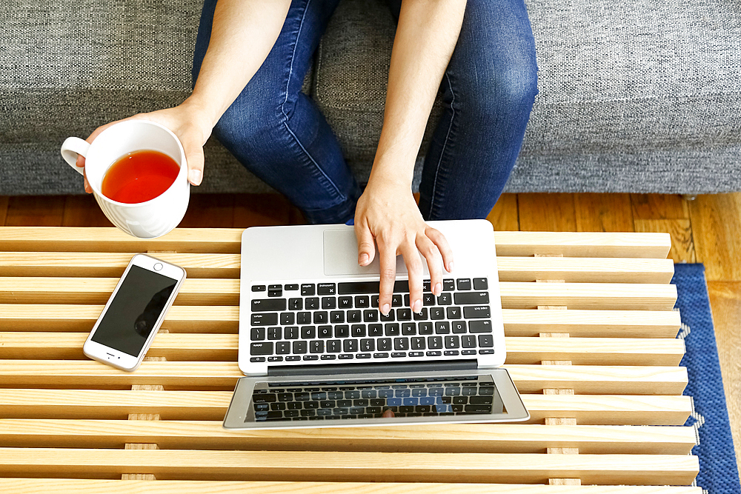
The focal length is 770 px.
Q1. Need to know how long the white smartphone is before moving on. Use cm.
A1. Roughly 14.0 centimetres at its longest.

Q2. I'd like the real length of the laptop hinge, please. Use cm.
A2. close to 23.9 centimetres

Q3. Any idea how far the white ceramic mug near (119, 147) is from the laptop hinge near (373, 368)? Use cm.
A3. The distance is about 36.4 centimetres.

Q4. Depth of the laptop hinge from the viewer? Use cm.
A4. The depth is 87.5 centimetres.

